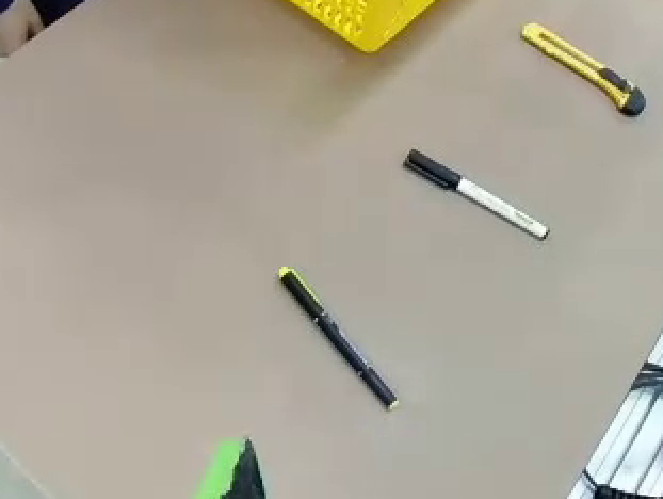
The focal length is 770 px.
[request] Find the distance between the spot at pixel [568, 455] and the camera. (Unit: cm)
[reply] 55.6
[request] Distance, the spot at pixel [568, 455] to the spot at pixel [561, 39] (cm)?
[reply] 42.5
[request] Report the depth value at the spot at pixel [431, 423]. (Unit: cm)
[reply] 55.6
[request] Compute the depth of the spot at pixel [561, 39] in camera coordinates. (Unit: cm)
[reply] 74.8
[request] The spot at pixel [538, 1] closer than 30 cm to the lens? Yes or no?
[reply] No
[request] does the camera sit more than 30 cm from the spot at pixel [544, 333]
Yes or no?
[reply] Yes
